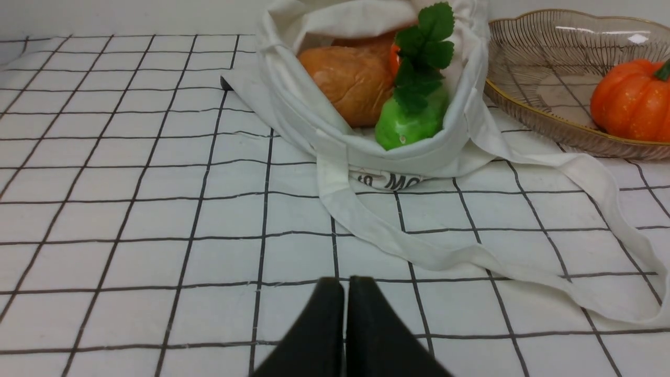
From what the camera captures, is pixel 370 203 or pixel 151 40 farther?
pixel 151 40

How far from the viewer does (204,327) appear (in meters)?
0.259

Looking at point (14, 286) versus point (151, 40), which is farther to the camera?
point (151, 40)

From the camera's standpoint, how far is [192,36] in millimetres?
535

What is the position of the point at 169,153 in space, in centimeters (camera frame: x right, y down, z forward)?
(-13.2, -3.3, 37.4)

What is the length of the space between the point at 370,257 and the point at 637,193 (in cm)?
20.9

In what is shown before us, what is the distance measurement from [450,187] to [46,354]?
271 mm

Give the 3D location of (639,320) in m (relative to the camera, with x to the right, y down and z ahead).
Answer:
(0.170, 0.071, 0.266)

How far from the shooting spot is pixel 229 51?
1.675 ft

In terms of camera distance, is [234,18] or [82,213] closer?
[82,213]

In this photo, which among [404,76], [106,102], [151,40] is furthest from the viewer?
[151,40]

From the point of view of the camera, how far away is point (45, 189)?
33.9cm

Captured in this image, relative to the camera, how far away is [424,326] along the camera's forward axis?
0.263 metres

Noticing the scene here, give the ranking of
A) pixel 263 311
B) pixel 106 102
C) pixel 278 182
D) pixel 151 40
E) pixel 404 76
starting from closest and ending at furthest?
pixel 263 311, pixel 404 76, pixel 278 182, pixel 106 102, pixel 151 40

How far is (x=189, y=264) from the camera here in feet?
0.955

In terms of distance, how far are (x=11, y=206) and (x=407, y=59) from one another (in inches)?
11.27

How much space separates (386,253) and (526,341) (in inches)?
3.68

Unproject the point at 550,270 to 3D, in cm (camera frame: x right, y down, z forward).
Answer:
(13.1, 4.7, 29.3)

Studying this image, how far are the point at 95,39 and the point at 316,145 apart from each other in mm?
339

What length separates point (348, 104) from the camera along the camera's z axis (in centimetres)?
36.7

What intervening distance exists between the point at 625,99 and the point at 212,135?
0.330 meters

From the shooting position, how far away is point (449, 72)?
0.339 metres

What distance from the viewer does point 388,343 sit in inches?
3.28
